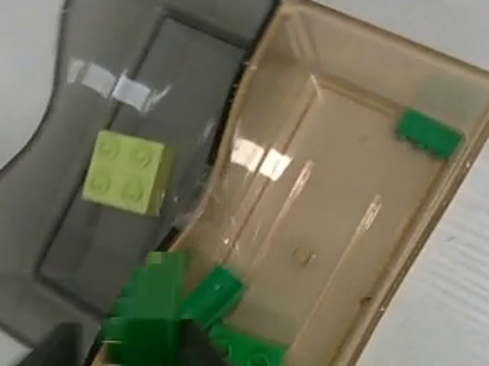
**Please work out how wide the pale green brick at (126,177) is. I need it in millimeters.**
Just about 35 millimeters.

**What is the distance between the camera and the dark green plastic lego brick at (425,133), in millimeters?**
It's 259 millimeters away.

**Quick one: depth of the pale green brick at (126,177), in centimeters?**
Looks like 29 centimeters.

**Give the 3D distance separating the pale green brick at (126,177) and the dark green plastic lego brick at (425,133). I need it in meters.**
0.12 meters or so.

